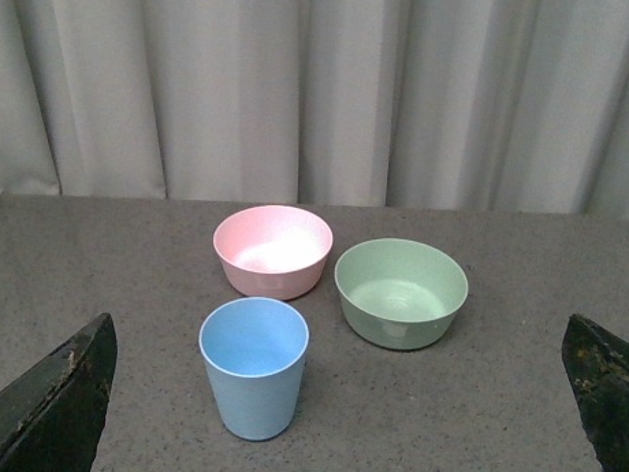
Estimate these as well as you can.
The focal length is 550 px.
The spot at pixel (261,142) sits 65 centimeters from the camera.
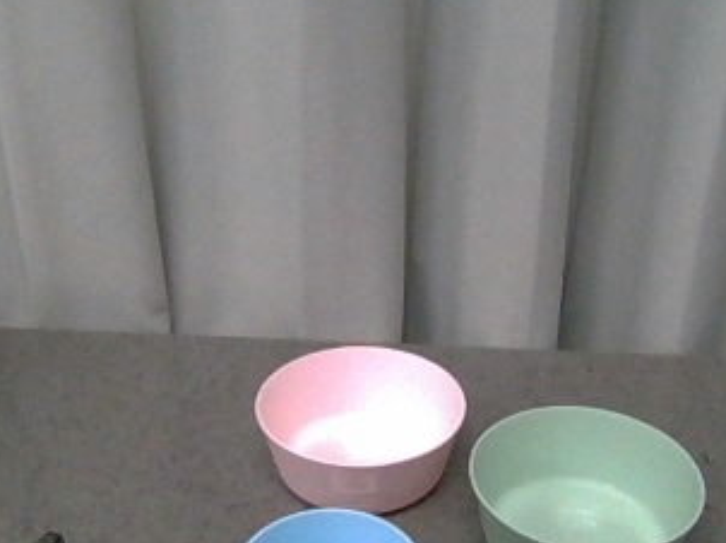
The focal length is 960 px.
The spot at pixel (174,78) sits 63 centimeters from the camera.
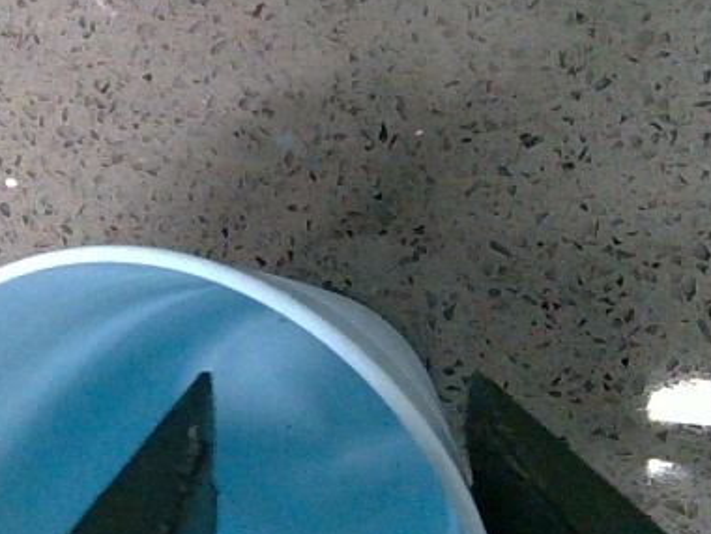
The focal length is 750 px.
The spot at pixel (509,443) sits 9 centimeters from the camera.
